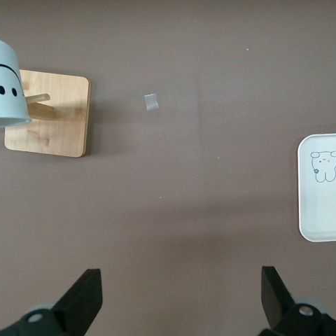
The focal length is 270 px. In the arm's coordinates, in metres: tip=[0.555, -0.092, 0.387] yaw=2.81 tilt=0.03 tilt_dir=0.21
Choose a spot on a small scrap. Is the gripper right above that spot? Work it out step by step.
Small scrap: at (152, 102)
Spot straight below the gripper: (200, 181)
Error right in the image ≈ -0.092 m
Error up in the image ≈ 0.161 m
Image right, in the arm's axes = (cos(yaw), sin(yaw)) = (cos(2.81), sin(2.81)) = (-0.946, 0.326)
Image up, in the arm's axes = (-sin(yaw), cos(yaw)) = (-0.326, -0.946)
Move = error right × image right + error up × image up = -0.092 × (-0.946, 0.326) + 0.161 × (-0.326, -0.946) = (0.035, -0.182) m
Goal = tip + move = (0.555, -0.092) + (0.035, -0.182) = (0.590, -0.274) m
Length of the move = √(0.035² + (-0.182)²) = 0.185 m
Lined up (within 0.02 m)? 0.185 ≥ 0.02, so no
